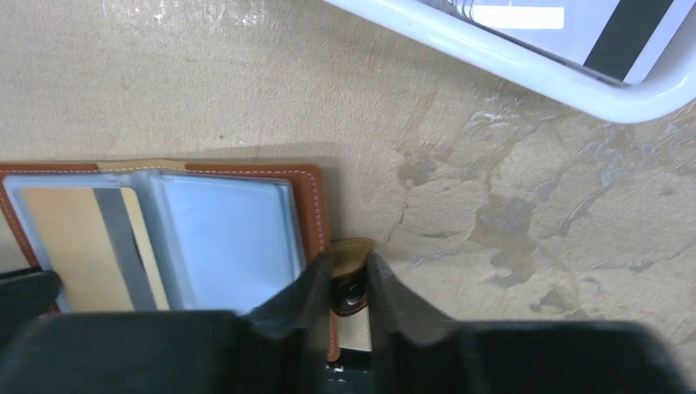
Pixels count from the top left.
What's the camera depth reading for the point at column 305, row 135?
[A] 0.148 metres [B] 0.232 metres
A
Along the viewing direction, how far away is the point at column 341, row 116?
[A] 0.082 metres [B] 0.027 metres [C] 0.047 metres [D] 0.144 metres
D
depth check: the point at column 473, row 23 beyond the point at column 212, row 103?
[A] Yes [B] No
B
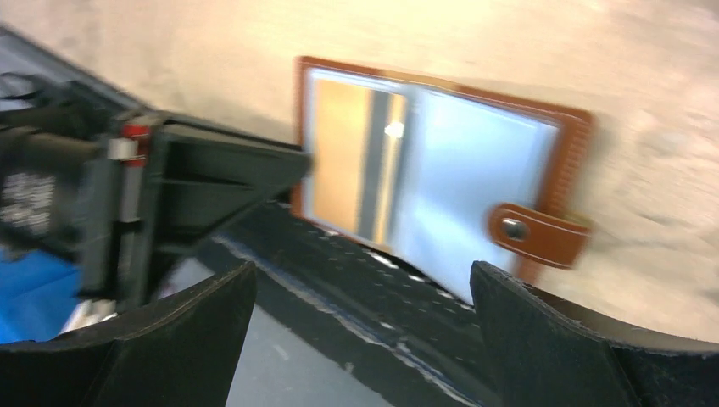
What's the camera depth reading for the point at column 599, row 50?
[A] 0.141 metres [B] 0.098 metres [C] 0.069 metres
A
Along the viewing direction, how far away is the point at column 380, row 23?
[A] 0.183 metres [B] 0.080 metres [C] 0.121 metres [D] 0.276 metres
A
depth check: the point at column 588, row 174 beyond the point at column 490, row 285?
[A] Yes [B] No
A
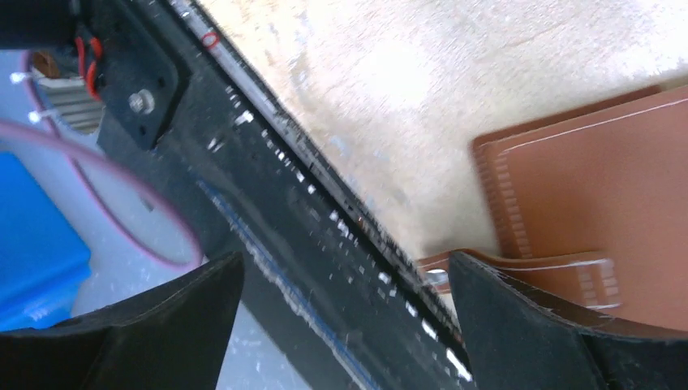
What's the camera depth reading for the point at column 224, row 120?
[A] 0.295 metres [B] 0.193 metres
B
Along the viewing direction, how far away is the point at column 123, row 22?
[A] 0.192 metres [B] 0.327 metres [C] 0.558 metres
A
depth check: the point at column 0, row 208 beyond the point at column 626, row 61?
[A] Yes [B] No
A
